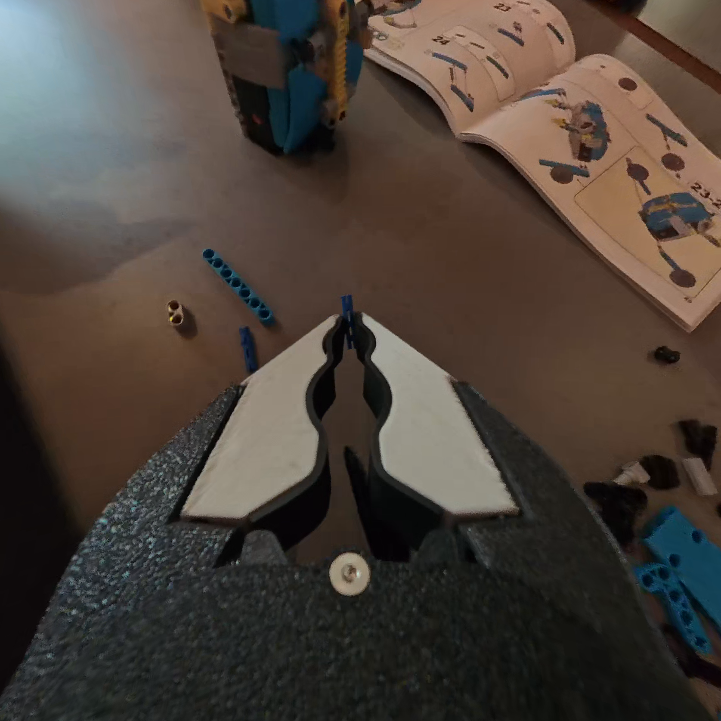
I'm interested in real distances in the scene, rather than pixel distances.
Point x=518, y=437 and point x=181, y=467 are 2.9 inches apart.
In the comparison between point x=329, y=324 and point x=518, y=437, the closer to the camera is point x=518, y=437.
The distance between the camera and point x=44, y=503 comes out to 5.6 inches.
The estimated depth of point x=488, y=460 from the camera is 2.9 inches.
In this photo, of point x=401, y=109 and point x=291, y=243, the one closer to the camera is point x=291, y=243.
